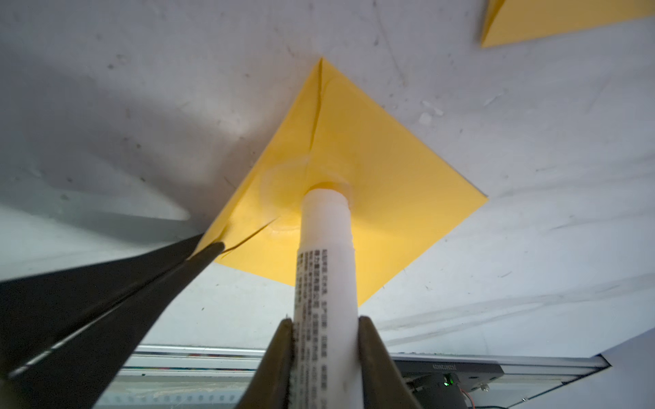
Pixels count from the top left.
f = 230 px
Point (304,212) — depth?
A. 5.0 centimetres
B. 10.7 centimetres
B
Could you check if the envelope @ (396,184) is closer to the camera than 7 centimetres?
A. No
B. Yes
A
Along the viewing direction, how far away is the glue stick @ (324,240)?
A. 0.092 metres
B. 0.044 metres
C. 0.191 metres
A
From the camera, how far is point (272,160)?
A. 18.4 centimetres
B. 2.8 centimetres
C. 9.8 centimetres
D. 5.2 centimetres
C
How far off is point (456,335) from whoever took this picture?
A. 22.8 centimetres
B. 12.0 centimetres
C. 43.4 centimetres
A
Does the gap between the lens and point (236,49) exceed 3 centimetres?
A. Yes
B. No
A
